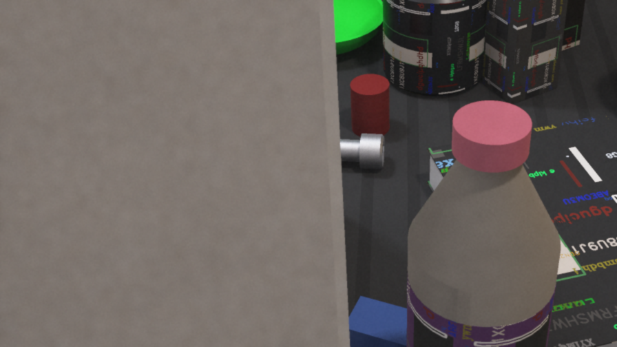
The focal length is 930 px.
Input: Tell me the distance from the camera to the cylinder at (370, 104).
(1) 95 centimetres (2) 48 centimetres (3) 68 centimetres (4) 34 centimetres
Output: (3)
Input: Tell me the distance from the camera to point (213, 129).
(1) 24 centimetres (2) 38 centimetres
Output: (1)
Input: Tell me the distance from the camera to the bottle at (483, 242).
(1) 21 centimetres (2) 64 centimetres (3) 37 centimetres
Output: (3)
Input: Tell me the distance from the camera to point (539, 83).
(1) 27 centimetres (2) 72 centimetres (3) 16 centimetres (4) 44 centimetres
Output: (2)
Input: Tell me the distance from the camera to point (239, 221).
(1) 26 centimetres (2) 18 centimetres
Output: (1)
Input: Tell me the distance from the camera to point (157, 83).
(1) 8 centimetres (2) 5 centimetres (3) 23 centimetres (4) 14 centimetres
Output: (3)
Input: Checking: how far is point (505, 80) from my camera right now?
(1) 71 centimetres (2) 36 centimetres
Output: (1)
